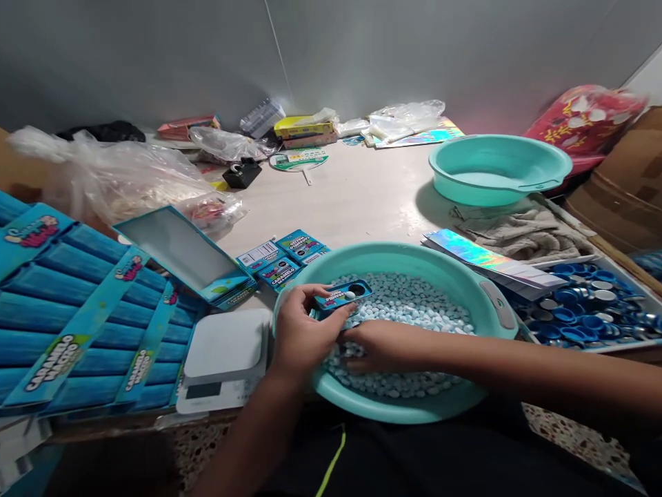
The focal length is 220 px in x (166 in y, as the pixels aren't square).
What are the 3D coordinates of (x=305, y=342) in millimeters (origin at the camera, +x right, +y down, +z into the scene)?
(-27, 133, 239)

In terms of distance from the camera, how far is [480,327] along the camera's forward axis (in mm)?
312

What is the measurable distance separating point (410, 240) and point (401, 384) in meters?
0.36

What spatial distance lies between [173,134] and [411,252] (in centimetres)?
106.6

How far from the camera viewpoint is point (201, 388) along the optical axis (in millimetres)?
362

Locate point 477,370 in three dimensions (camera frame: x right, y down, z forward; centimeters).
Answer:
(15.1, 16.7, 22.2)

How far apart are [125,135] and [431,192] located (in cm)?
106.1

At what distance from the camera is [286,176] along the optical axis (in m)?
0.78

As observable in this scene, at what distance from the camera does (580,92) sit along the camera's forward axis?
78.0 cm

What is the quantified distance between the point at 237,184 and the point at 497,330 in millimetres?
822

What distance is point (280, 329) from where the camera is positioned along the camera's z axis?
254 mm

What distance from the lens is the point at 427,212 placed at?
1.886ft

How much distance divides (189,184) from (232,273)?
0.44 metres

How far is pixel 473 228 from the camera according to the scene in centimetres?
50.3

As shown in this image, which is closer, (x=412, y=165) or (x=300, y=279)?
(x=300, y=279)

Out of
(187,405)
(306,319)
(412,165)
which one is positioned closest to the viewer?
(306,319)

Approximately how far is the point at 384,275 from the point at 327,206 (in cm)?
33.8

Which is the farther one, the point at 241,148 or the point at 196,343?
the point at 241,148

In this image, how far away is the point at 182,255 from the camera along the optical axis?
0.41 metres

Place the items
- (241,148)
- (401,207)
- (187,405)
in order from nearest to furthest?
(187,405) → (401,207) → (241,148)

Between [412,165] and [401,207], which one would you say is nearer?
[401,207]

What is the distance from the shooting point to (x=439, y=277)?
388 mm

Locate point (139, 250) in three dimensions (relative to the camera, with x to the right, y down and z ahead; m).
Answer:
(-0.269, 0.003, 0.320)
